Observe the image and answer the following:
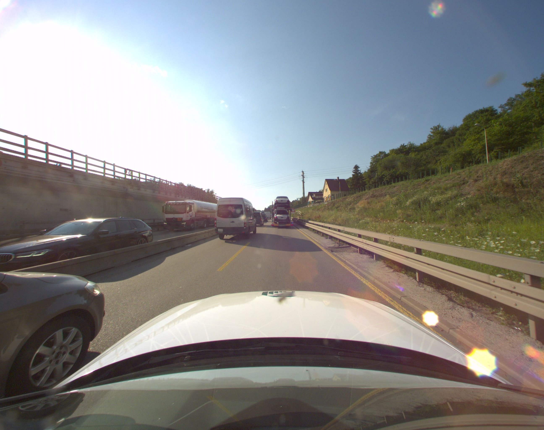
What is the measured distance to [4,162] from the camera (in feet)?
37.8

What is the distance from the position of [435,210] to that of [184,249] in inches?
722

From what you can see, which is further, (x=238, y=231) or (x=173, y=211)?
(x=173, y=211)

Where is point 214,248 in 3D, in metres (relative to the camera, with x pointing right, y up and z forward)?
(-2.87, -1.62, 9.49)

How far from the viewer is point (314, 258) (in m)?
7.02

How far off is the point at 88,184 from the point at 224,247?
49.1ft

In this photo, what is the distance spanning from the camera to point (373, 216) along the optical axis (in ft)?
76.4

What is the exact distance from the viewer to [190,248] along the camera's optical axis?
31.3ft

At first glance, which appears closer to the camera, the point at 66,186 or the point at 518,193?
the point at 518,193

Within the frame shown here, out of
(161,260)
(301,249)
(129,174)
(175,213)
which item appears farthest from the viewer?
(129,174)

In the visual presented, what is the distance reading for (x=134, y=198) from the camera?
22731 millimetres

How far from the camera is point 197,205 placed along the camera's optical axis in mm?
23229

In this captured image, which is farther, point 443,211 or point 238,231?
point 443,211

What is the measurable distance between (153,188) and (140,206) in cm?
256

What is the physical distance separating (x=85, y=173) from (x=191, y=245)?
1313cm

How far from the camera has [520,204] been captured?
38.4 feet

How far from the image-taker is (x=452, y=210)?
14260 mm

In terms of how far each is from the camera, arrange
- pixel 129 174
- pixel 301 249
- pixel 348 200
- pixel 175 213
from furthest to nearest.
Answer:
pixel 348 200 → pixel 129 174 → pixel 175 213 → pixel 301 249

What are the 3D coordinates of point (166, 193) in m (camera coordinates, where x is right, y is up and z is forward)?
(-14.96, 2.73, 27.79)

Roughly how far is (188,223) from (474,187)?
82.3 feet

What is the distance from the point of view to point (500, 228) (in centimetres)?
1018

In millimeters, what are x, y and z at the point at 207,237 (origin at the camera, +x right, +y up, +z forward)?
(-4703, -1625, 14004)

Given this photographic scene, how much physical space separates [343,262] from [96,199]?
72.7 ft
